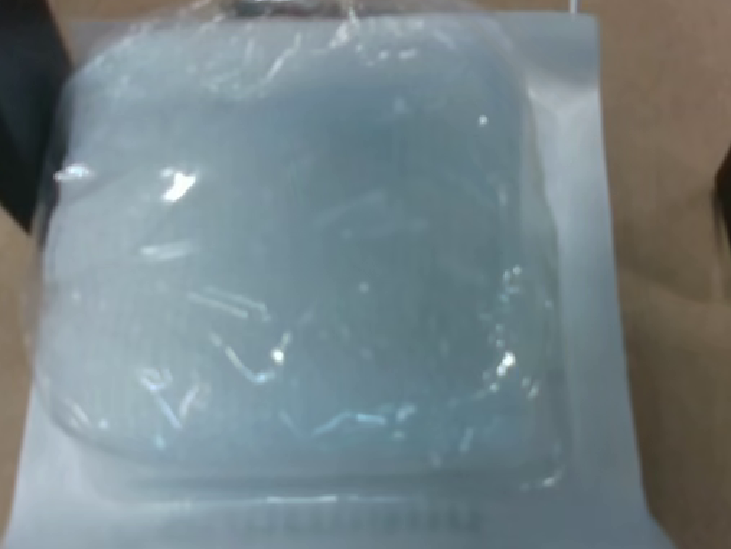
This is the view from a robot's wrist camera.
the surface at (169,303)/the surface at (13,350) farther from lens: surface at (13,350)
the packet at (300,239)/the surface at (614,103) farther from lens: surface at (614,103)
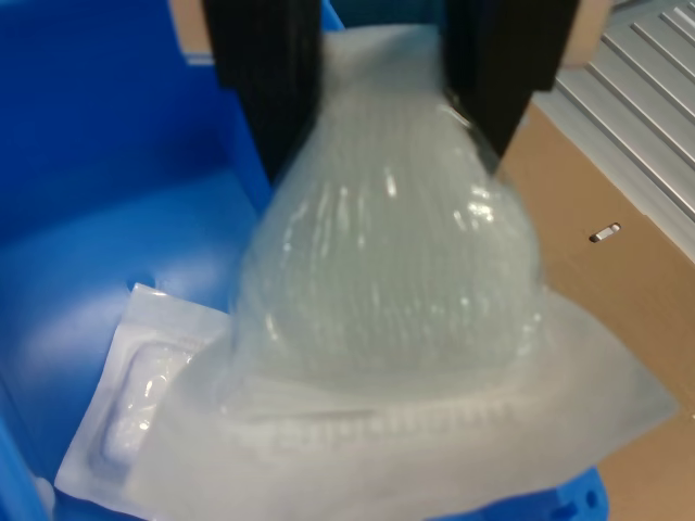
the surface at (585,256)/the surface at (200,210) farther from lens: surface at (585,256)
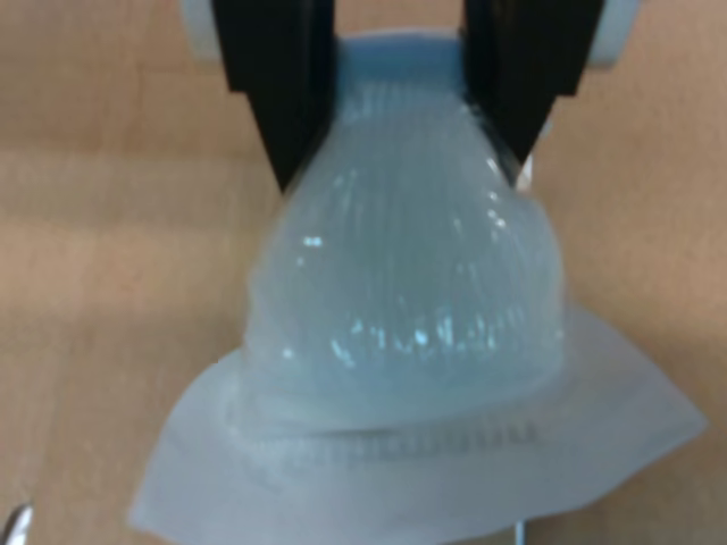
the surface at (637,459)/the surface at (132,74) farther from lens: surface at (132,74)
